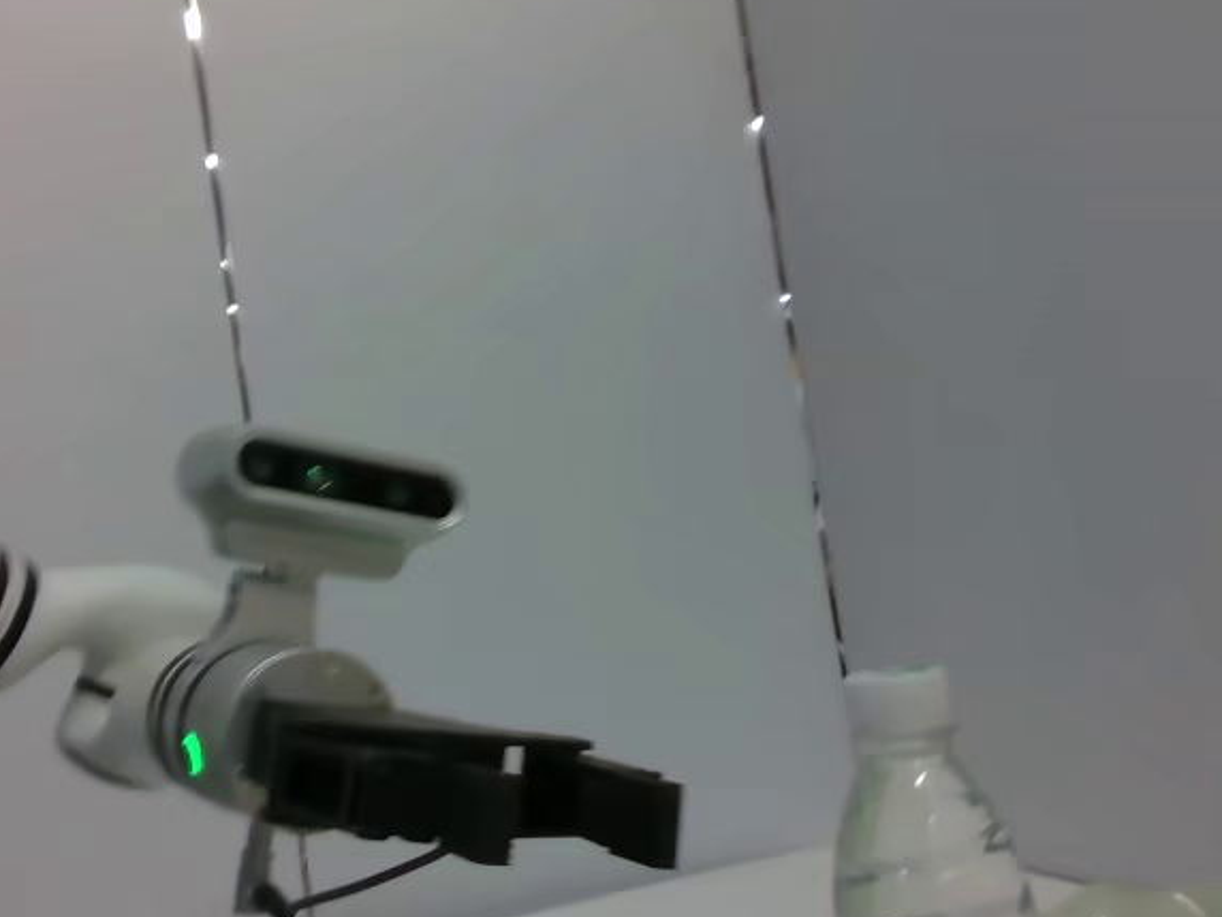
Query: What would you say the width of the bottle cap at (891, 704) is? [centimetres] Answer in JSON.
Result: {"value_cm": 2}
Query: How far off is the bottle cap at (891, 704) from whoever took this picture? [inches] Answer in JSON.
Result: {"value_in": 15}
